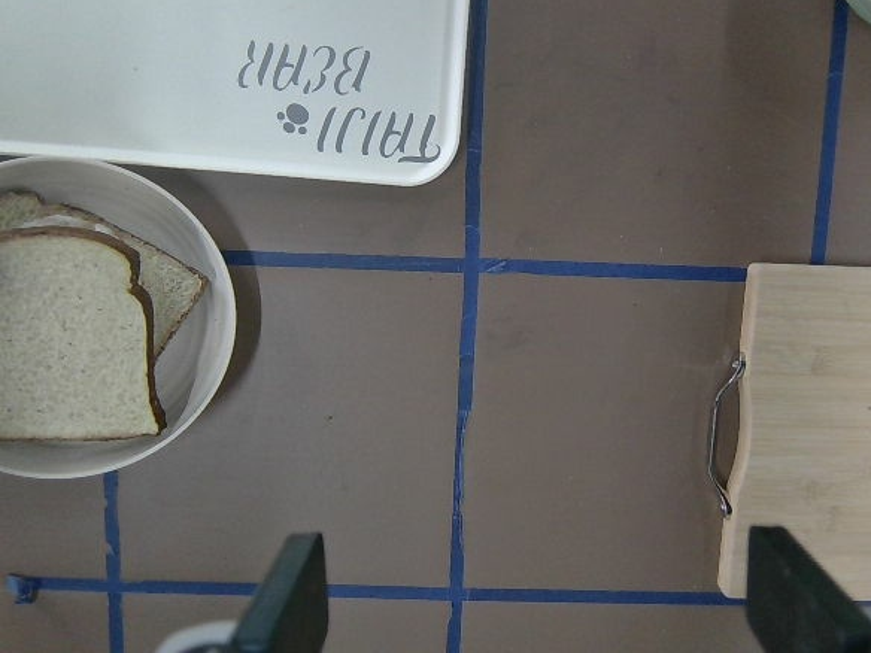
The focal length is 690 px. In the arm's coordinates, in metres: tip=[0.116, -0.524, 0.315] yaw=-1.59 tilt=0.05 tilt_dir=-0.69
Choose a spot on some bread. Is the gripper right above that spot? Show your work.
Bread: at (78, 361)
Where the gripper would land: (485, 345)
Offset right in the image ≈ -0.266 m
Offset up in the image ≈ 0.001 m
Image right, in the arm's axes = (cos(yaw), sin(yaw)) = (cos(-1.59), sin(-1.59)) = (-0.019, -1.000)
Image up, in the arm's axes = (-sin(yaw), cos(yaw)) = (1.000, -0.019)
Move = offset right × image right + offset up × image up = -0.266 × (-0.019, -1.000) + 0.001 × (1.000, -0.019) = (0.006, 0.266) m
Goal = tip + move = (0.116, -0.524) + (0.006, 0.266) = (0.122, -0.258) m
Distance to move = √(0.006² + 0.266²) = 0.266 m
Lined up (within 0.02 m)? 0.266 ≥ 0.02, so no
